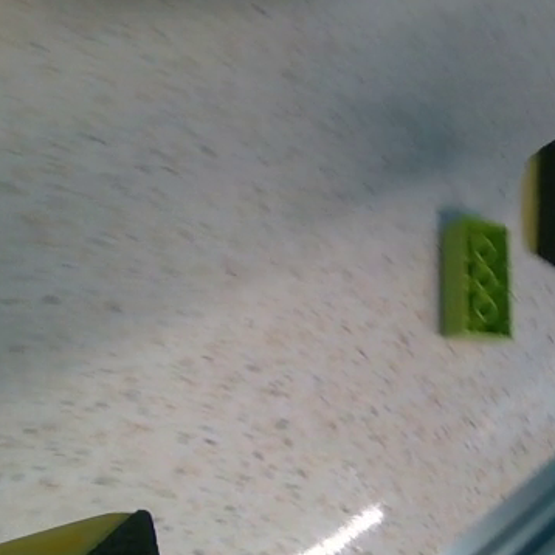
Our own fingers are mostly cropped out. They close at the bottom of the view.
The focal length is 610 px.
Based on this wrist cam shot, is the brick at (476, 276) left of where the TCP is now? No
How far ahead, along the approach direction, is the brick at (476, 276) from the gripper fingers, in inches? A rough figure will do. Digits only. 9
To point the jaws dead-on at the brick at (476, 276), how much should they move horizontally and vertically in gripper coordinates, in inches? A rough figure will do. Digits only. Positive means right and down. (2, 2)
